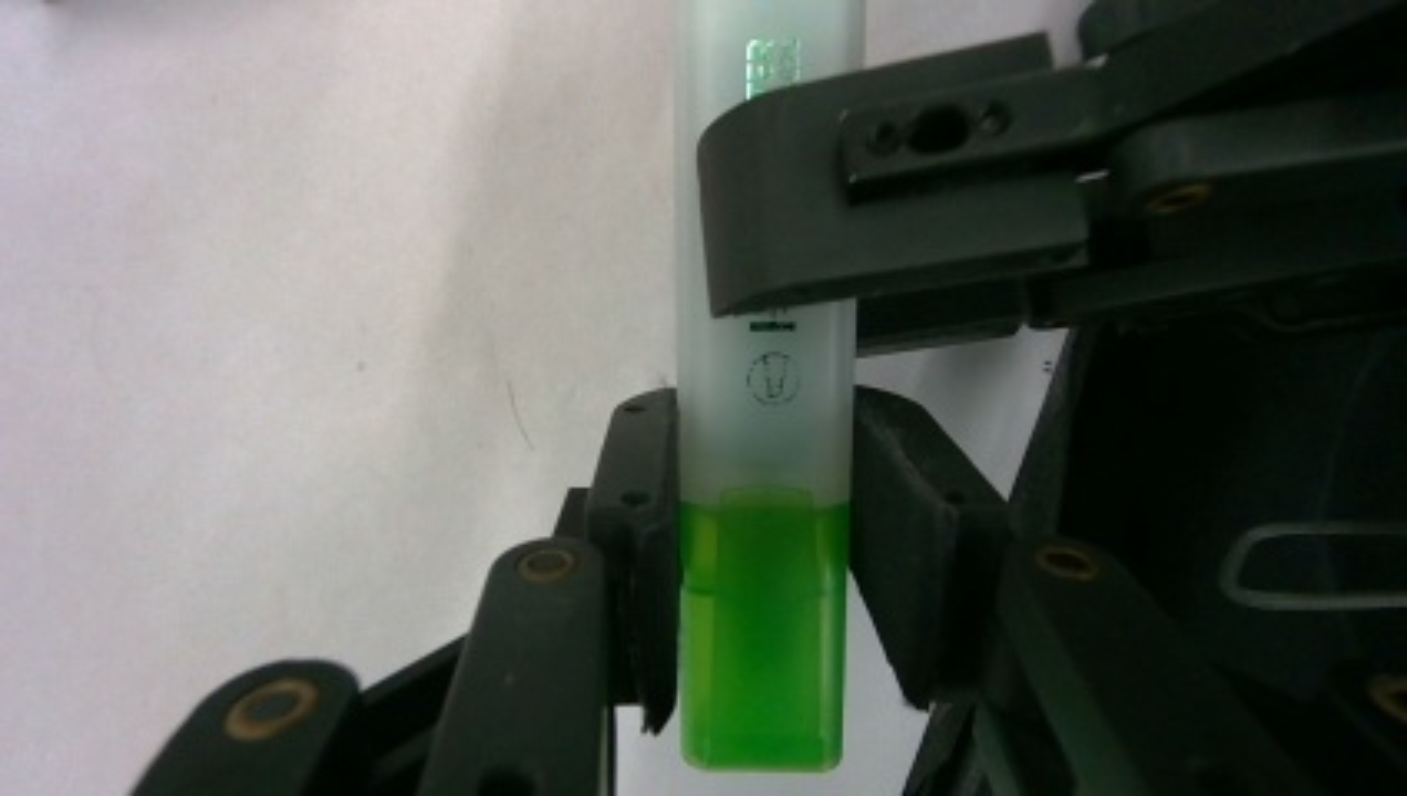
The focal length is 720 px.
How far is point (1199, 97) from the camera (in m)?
0.064
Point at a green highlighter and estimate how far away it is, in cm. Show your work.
Position in the image: (768, 359)
Endpoints: (681, 386), (851, 386)
Apparent span = 851 - 681 = 170 px
True span ≈ 2.0 cm
Depth = focal length · true span / apparent span = 720 · 2.0 / 170 = 8.5 cm
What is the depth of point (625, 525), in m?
0.071
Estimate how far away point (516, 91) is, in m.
0.144
